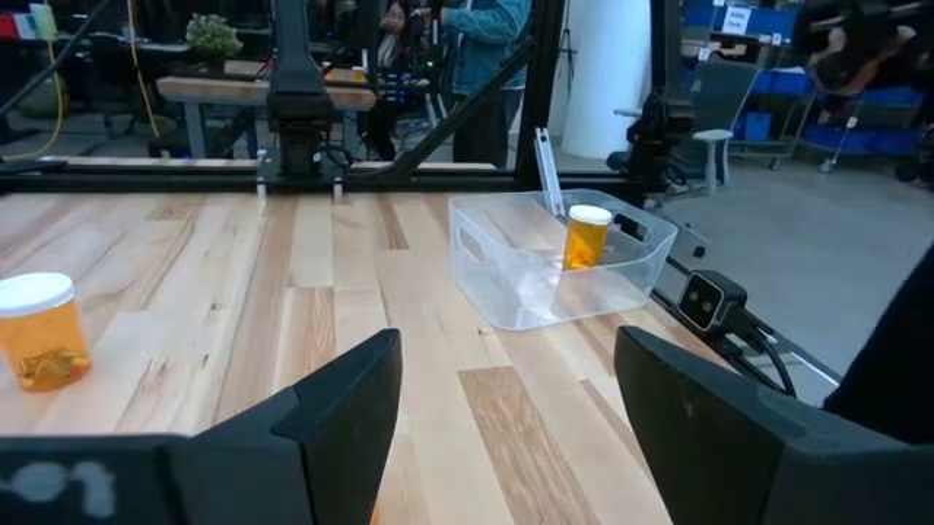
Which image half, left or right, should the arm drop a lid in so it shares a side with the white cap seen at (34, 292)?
left

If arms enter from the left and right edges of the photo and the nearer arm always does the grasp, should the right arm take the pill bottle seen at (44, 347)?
no

